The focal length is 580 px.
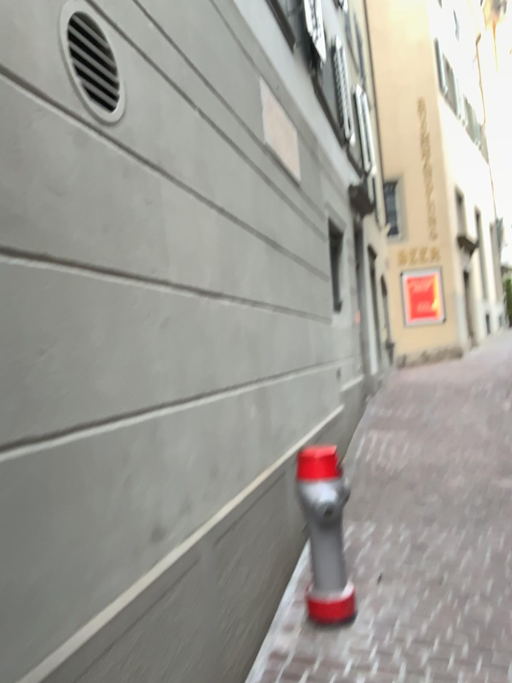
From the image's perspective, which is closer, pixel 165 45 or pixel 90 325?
pixel 90 325

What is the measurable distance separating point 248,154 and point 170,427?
1.98 metres

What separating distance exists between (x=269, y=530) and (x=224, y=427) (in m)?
0.72

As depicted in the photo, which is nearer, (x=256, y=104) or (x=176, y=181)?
(x=176, y=181)

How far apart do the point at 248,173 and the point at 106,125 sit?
1.65 m

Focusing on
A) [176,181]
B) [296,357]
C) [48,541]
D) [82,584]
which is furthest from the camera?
[296,357]

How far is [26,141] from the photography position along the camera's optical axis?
1.35 meters

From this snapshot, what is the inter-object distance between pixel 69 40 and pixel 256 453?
6.41ft

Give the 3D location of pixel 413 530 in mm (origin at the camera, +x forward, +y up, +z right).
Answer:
(3604, -1198, 979)

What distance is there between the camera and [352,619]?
263 centimetres

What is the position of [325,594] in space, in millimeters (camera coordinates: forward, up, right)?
(2598, -1153, 308)

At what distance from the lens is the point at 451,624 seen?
2551 millimetres

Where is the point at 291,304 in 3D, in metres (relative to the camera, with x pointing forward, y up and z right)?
(3.98, 0.24, 0.23)

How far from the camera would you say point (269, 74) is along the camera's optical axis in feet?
13.4

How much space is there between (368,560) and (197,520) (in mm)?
1547

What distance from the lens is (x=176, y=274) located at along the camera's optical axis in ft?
6.98

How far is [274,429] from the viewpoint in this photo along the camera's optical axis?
3256 mm

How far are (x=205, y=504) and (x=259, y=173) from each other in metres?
2.17

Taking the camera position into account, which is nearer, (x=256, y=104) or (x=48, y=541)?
(x=48, y=541)

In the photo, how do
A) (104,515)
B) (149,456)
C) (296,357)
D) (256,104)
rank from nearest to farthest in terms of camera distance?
(104,515) → (149,456) → (256,104) → (296,357)

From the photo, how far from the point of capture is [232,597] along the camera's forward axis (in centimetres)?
224

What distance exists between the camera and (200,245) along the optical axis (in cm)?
241

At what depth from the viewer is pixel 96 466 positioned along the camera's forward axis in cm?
147
